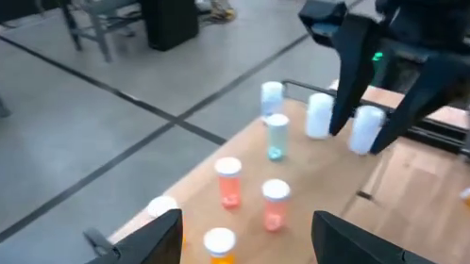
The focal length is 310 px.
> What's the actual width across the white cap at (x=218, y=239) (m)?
0.028m
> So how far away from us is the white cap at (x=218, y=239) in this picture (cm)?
27.0cm
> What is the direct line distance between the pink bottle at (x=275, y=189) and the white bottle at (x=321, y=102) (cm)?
18.7cm
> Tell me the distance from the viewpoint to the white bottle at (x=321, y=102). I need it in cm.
43.1cm
